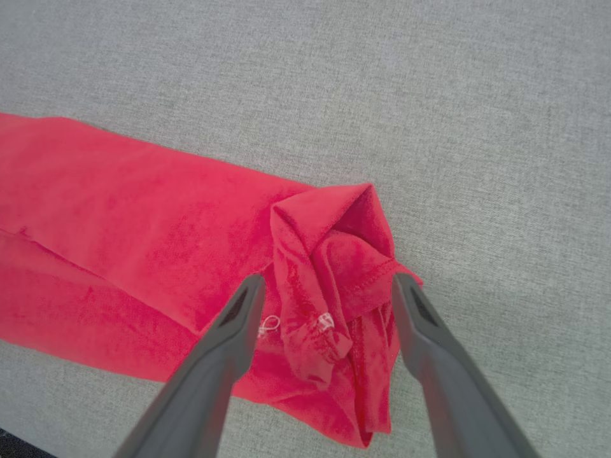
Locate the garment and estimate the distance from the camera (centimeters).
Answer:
[105, 210], 19.8 centimeters

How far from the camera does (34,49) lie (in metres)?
0.242

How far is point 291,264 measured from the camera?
0.475 feet

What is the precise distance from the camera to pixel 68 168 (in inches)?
8.20

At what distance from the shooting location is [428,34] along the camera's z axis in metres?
0.199

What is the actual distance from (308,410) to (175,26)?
0.873ft

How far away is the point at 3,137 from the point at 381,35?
0.272m

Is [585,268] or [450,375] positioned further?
[585,268]

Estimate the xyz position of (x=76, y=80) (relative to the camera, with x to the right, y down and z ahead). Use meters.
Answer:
(-0.166, -0.107, 0.227)

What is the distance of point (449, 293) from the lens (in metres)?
0.162

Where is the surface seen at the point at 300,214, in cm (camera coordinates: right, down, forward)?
(-0.2, -0.7, 15.1)

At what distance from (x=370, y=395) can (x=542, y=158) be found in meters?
0.160

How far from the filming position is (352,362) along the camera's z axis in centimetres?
15.1

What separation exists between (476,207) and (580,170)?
2.54 inches

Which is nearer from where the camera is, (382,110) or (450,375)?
(450,375)

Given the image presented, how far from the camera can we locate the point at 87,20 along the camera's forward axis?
241 millimetres

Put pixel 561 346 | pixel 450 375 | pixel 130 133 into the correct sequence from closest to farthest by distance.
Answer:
pixel 450 375, pixel 561 346, pixel 130 133

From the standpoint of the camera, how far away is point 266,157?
19.2 cm
